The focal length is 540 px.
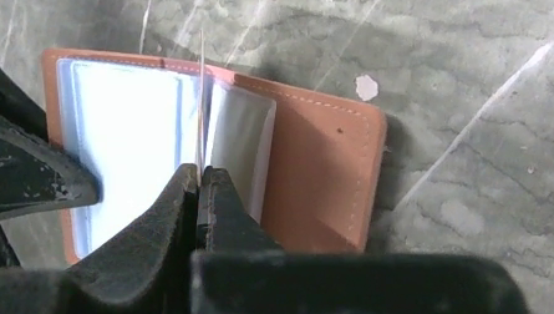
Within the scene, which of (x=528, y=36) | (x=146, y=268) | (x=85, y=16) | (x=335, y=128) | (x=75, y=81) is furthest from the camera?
(x=85, y=16)

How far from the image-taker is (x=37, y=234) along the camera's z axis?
342 millimetres

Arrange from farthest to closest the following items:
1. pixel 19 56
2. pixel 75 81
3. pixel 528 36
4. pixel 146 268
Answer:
pixel 19 56 → pixel 75 81 → pixel 528 36 → pixel 146 268

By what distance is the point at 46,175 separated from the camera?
21.6 cm

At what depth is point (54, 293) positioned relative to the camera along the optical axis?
1.34 inches

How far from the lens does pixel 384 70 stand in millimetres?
140

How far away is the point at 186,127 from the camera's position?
188mm

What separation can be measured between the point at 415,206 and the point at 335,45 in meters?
0.048

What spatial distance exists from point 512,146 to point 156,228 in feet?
0.249

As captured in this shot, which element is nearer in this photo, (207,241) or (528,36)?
(207,241)

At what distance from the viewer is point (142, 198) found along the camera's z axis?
0.214 metres

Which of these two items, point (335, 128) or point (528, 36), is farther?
point (335, 128)

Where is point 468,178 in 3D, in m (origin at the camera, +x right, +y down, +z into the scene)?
(0.043, 0.005, 0.127)

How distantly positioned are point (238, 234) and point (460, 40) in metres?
0.069

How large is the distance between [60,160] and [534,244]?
172mm

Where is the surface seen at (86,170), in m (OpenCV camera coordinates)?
(-0.081, 0.006, 0.223)

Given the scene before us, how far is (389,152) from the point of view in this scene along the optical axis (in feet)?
0.464

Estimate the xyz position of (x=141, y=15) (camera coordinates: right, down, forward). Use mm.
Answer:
(-59, -61, 225)

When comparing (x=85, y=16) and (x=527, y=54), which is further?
(x=85, y=16)

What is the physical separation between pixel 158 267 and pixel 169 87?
11.8 centimetres

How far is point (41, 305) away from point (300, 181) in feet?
0.428

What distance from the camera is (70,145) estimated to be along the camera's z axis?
0.222 metres

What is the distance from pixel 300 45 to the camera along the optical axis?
15.9 cm
